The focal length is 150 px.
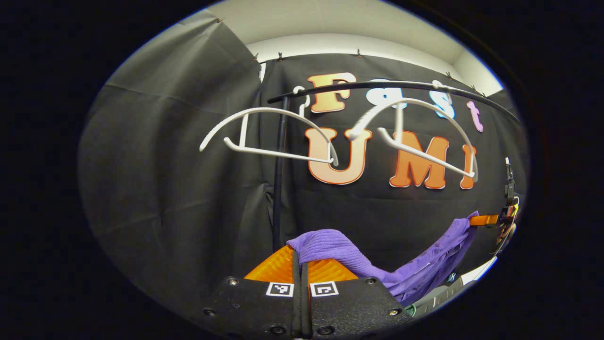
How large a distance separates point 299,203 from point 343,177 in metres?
0.288

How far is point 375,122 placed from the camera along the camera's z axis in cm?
62.9

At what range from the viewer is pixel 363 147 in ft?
2.185

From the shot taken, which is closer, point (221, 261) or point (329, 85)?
point (329, 85)

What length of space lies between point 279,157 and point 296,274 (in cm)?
26.0

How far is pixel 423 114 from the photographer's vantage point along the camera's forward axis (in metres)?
0.538

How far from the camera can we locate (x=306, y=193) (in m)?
0.788

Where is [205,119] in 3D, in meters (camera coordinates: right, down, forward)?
(-0.334, -0.212, 0.419)

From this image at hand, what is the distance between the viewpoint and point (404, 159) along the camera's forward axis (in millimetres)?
605

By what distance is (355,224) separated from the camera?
693mm

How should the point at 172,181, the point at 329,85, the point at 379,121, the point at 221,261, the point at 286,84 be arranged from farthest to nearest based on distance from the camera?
the point at 286,84 > the point at 379,121 > the point at 221,261 > the point at 172,181 > the point at 329,85

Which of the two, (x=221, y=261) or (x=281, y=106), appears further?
(x=221, y=261)

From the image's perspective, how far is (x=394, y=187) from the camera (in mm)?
626

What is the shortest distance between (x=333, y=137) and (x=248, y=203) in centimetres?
55.2

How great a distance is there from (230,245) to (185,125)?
21.39 inches

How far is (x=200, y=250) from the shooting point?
0.353m

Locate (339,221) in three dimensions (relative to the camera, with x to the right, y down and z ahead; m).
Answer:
(0.197, 0.285, 0.721)

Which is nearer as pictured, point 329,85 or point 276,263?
point 276,263

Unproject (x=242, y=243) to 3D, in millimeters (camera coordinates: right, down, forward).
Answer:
(-278, 378, 597)

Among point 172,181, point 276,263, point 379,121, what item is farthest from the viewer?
point 379,121

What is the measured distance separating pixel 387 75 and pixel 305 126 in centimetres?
62.4

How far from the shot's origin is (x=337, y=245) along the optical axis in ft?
0.366

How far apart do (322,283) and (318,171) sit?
2.272 ft
